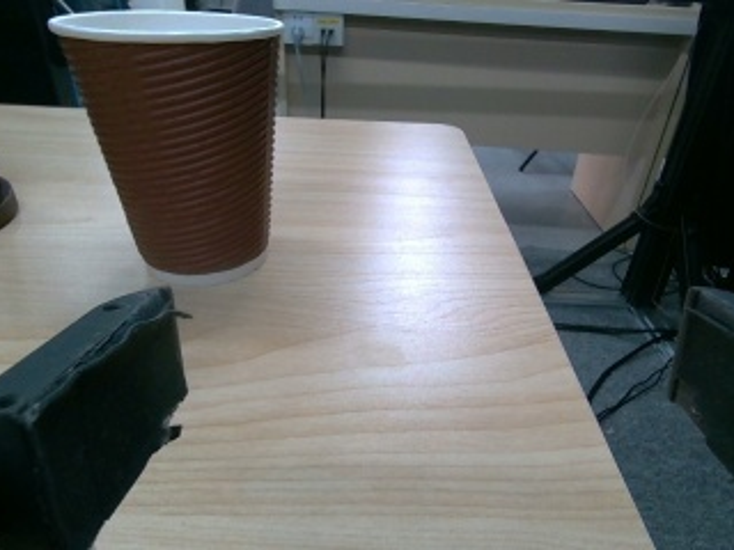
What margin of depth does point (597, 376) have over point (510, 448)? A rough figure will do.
About 99cm

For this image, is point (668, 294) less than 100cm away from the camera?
No

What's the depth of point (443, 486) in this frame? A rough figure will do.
About 15cm

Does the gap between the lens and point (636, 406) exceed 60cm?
Yes

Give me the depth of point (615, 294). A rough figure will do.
About 144cm

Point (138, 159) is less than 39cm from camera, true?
Yes

